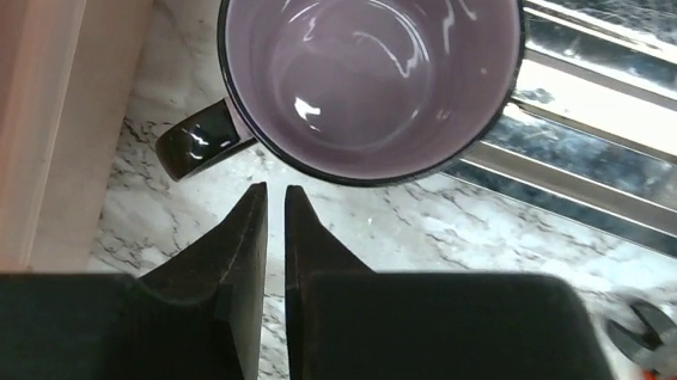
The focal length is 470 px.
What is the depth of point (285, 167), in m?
0.241
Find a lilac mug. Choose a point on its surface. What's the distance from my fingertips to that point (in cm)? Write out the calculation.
Where the fingertips would meet: at (276, 195), depth ≈ 14.9 cm
Lilac mug: at (372, 34), depth ≈ 19.2 cm
Ahead = object depth - fingertip depth = 19.2 - 14.9 = 4.3 cm
Right of the fingertips ≈ 3.7 cm
Down from the fingertips ≈ -6.1 cm
Total distance = √(ahead² + right² + down²) = √(4.3² + 3.7² + (-6.1)²) = 8.3 cm
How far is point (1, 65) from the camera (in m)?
0.123
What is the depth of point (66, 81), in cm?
13.2
